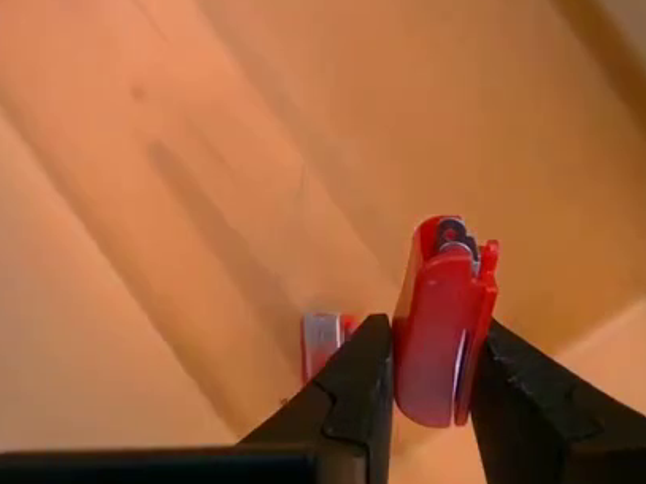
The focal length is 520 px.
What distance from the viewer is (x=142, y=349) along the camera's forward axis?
0.187 metres

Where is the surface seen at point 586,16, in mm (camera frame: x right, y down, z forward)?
(80, -69, 148)

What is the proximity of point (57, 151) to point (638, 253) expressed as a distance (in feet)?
0.645

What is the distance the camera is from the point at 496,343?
0.086 meters

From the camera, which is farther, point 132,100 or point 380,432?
point 132,100

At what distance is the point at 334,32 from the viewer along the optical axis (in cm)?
16.6

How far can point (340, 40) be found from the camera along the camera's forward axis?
0.166 metres

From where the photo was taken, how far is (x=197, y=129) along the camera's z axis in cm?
17.8

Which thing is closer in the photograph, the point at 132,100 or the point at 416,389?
the point at 416,389

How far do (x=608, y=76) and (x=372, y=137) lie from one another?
0.075 m

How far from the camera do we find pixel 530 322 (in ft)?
0.519

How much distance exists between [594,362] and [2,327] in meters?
0.206

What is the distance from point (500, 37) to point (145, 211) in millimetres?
130

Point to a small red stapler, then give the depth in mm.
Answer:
[435, 324], 86 mm

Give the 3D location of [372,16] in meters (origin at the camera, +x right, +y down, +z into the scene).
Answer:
(0.016, -0.072, 0.163)

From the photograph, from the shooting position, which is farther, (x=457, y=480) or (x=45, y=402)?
(x=45, y=402)

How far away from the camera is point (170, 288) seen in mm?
184

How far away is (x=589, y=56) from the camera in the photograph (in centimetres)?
14.9
